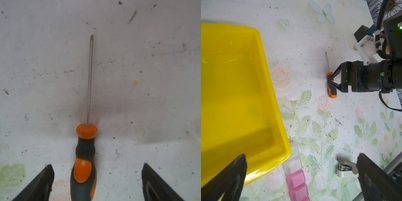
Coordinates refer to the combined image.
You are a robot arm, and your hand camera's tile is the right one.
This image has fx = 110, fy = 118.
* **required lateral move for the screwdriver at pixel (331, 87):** Right.
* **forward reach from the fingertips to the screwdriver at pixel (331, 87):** 259 mm.
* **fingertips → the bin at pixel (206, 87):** 244 mm.
